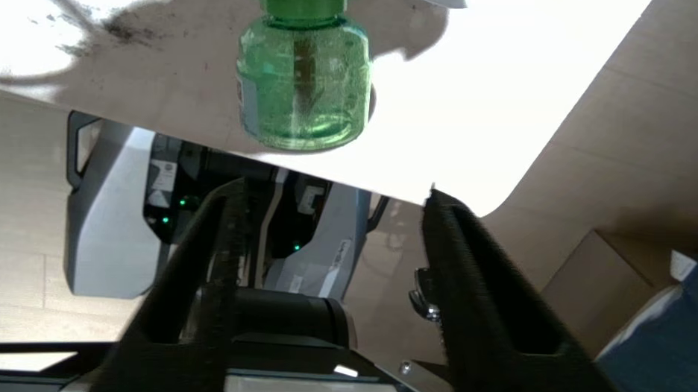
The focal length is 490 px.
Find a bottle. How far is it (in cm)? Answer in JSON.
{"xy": [304, 49], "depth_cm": 13.9}
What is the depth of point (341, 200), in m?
0.874
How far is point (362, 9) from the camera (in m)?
0.227
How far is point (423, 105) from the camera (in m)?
0.262
